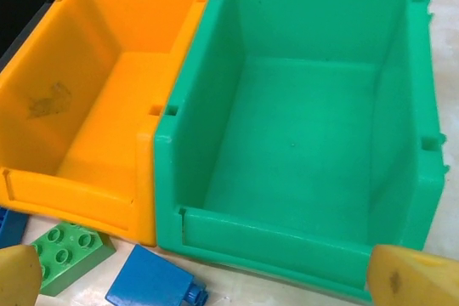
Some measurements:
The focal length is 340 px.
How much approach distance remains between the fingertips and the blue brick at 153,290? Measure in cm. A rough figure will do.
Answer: about 5 cm
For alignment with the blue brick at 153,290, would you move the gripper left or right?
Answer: left
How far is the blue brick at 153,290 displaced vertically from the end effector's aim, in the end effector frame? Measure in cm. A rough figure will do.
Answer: down 7 cm
